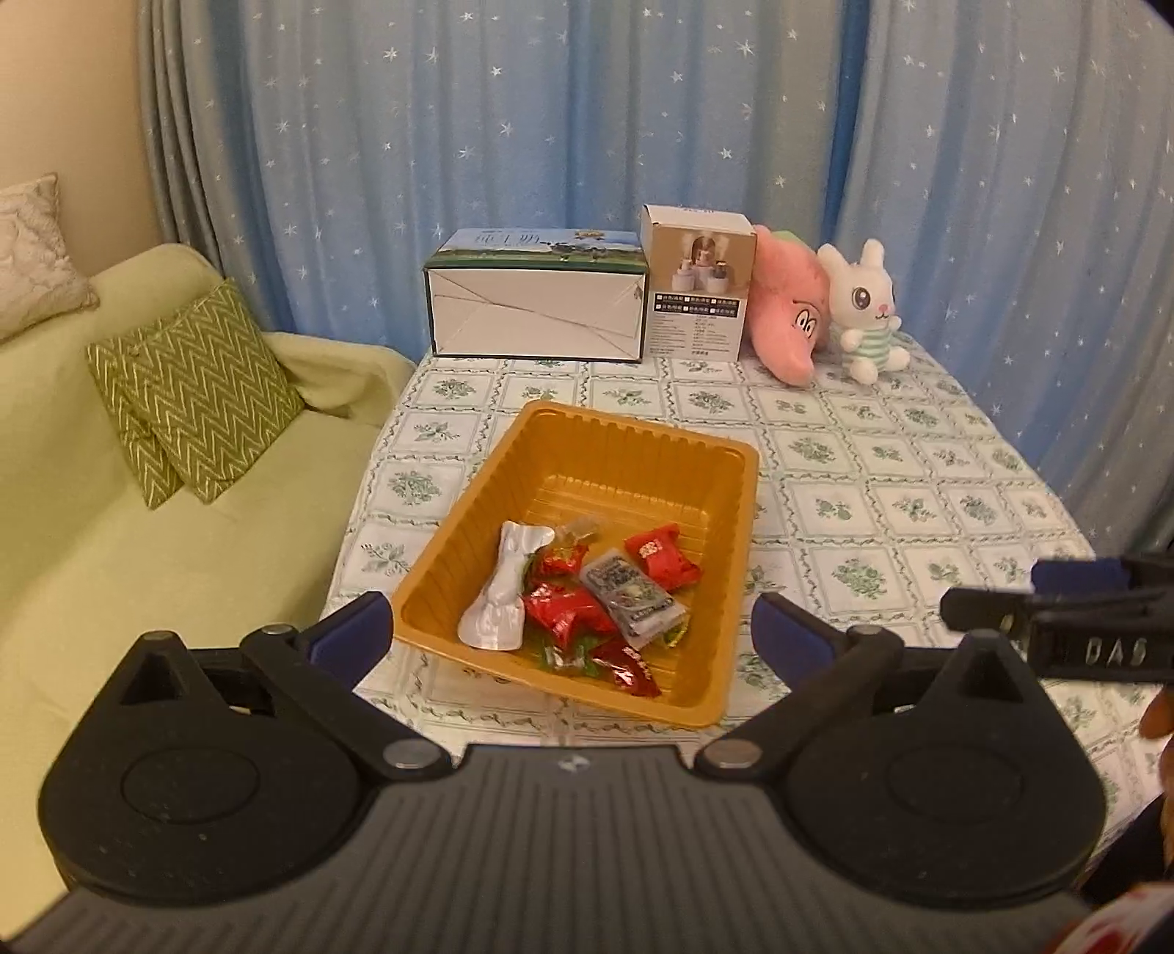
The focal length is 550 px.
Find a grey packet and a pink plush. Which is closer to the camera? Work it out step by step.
Grey packet: pixel (631, 594), depth ~ 38.4 cm
Pink plush: pixel (789, 323), depth ~ 66.8 cm
Comparison: 38.4 < 66.8
Closer to the camera: grey packet
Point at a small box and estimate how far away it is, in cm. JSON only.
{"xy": [697, 293], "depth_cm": 66.1}
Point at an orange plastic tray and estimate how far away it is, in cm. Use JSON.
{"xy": [638, 440], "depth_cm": 48.9}
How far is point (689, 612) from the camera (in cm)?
40.7
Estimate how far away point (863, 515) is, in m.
0.49
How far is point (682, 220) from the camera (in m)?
0.62
